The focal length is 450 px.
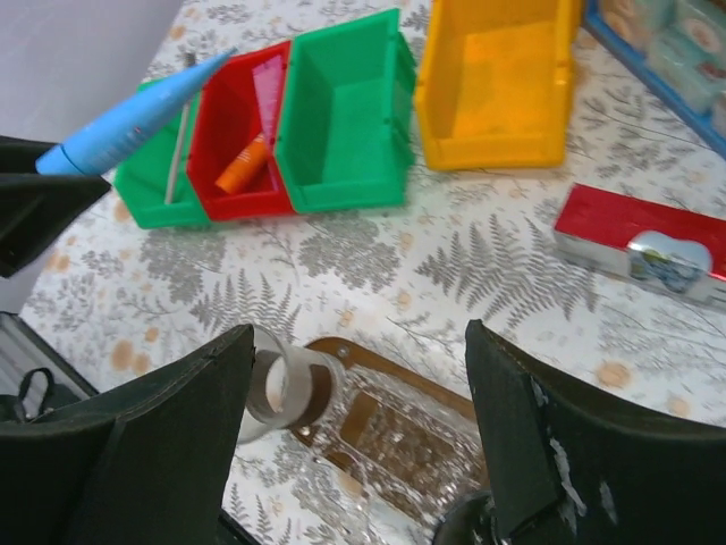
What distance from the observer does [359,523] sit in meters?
0.386

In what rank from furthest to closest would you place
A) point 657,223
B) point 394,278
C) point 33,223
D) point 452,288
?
1. point 394,278
2. point 452,288
3. point 657,223
4. point 33,223

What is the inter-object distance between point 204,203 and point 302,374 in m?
0.278

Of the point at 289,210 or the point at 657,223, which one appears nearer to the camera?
the point at 657,223

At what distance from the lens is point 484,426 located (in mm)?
128

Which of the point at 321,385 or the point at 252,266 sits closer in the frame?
the point at 321,385

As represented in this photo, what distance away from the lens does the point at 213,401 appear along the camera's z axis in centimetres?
11.0

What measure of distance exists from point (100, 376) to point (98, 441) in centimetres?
60.4

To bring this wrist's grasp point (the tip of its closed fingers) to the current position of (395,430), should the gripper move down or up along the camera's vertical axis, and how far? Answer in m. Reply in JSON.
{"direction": "down", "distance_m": 0.079}

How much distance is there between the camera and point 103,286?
24.38 inches

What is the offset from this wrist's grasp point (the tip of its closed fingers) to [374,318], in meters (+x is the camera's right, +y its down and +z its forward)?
(0.012, 0.020, 0.282)

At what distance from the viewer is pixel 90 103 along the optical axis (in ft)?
2.359

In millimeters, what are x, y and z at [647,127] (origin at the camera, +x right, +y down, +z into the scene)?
(239, -126, 371)

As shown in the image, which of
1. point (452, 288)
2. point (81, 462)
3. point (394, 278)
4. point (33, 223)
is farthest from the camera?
point (394, 278)

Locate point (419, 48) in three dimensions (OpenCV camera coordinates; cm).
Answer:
(6.2, -25.6, 49.4)

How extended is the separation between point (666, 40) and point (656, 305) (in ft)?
0.674

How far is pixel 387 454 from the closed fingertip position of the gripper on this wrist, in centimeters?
16.5

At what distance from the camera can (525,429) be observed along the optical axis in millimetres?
96

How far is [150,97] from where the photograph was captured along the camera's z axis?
27.5cm

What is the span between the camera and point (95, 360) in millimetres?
586

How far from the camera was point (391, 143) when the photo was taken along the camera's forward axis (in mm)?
389

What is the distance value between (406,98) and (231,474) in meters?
0.421

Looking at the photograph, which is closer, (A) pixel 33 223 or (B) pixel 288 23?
(A) pixel 33 223

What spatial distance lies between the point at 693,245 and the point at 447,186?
0.209 m

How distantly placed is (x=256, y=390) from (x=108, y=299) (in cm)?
36.3

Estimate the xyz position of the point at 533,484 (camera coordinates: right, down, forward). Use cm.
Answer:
(3.5, 4.3, 9.2)

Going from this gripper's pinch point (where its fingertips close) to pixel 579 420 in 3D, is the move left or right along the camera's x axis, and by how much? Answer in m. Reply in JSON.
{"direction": "right", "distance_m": 0.037}
